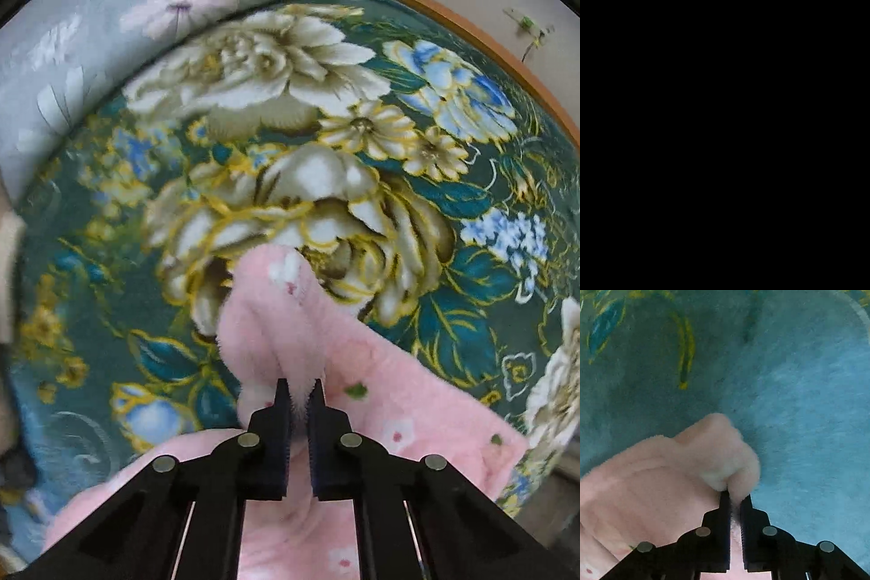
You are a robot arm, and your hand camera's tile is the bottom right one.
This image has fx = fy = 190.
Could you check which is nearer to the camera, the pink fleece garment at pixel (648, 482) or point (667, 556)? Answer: point (667, 556)
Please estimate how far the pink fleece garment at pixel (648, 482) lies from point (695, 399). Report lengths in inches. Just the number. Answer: 2.5
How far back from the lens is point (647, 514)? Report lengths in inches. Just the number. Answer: 4.7
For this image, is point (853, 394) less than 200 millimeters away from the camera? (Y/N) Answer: Y
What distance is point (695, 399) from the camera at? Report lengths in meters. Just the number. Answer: 0.122
